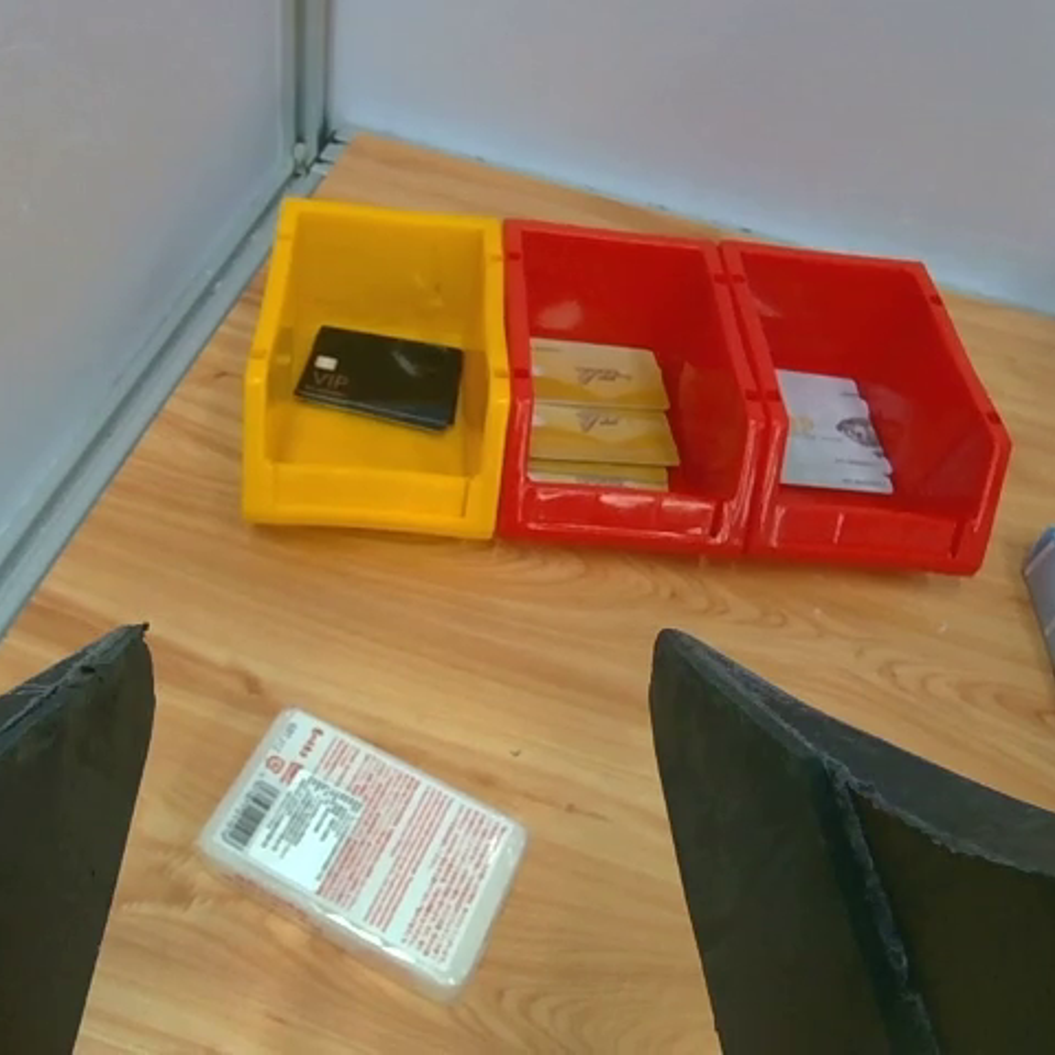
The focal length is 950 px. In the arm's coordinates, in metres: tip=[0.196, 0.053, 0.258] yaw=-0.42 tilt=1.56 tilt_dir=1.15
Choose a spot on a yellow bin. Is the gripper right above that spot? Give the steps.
Yellow bin: at (387, 273)
Going straight down, the gripper lands at: (347, 1011)
Error right in the picture ≈ 0.006 m
Error up in the picture ≈ 0.362 m
Picture right, in the arm's axes = (cos(yaw), sin(yaw)) = (cos(-0.42), sin(-0.42)) = (0.913, -0.408)
Picture up, in the arm's axes = (-sin(yaw), cos(yaw)) = (0.408, 0.913)
Move = error right * picture right + error up * picture up = 0.006 * (0.913, -0.408) + 0.362 * (0.408, 0.913) = (0.153, 0.328) m
Target = tip + move = (0.196, 0.053) + (0.153, 0.328) = (0.349, 0.381) m
Length of the move = sqrt(0.153^2 + 0.328^2) = 0.362 m
Lined up (within 0.02 m)? 0.362 >= 0.02, so no
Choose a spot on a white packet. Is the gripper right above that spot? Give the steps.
White packet: at (341, 829)
Going straight down, the gripper lands at: (347, 1011)
Error right in the picture ≈ -0.006 m
Error up in the picture ≈ 0.057 m
Picture right, in the arm's axes = (cos(yaw), sin(yaw)) = (cos(-0.42), sin(-0.42)) = (0.913, -0.408)
Picture up, in the arm's axes = (-sin(yaw), cos(yaw)) = (0.408, 0.913)
Move = error right * picture right + error up * picture up = -0.006 * (0.913, -0.408) + 0.057 * (0.408, 0.913) = (0.018, 0.054) m
Target = tip + move = (0.196, 0.053) + (0.018, 0.054) = (0.214, 0.107) m
Length of the move = sqrt(0.018^2 + 0.054^2) = 0.057 m
Lined up (within 0.02 m)? 0.057 >= 0.02, so no
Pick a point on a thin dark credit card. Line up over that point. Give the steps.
Thin dark credit card: at (374, 374)
Going straight down, the gripper lands at: (347, 1011)
Error right in the picture ≈ 0.002 m
Error up in the picture ≈ 0.321 m
Picture right, in the arm's axes = (cos(yaw), sin(yaw)) = (cos(-0.42), sin(-0.42)) = (0.913, -0.408)
Picture up, in the arm's axes = (-sin(yaw), cos(yaw)) = (0.408, 0.913)
Move = error right * picture right + error up * picture up = 0.002 * (0.913, -0.408) + 0.321 * (0.408, 0.913) = (0.133, 0.292) m
Target = tip + move = (0.196, 0.053) + (0.133, 0.292) = (0.329, 0.345) m
Length of the move = sqrt(0.133^2 + 0.292^2) = 0.321 m
Lined up before the move (within 0.02 m)? 0.321 >= 0.02, so no
